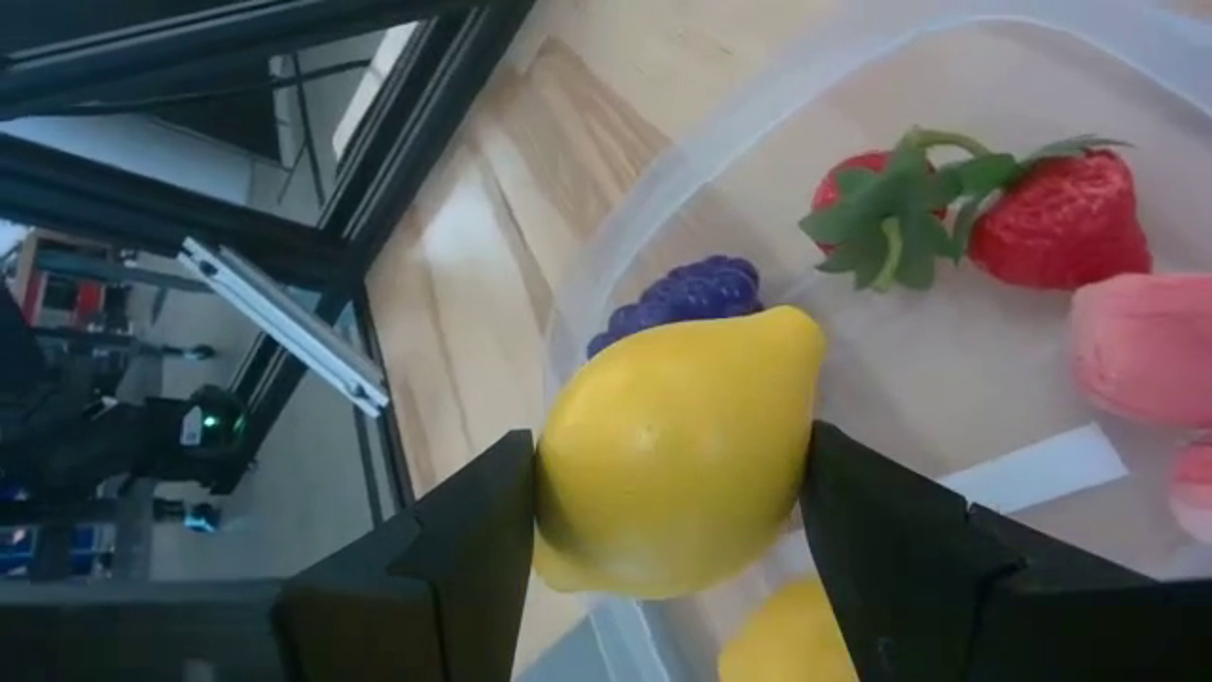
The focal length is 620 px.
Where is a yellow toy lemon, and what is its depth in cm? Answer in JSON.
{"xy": [677, 451], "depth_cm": 8.8}
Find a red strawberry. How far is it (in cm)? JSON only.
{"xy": [1033, 209], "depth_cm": 12.6}
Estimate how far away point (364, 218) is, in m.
0.40
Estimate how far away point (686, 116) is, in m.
0.24
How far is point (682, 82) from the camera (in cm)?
24.7
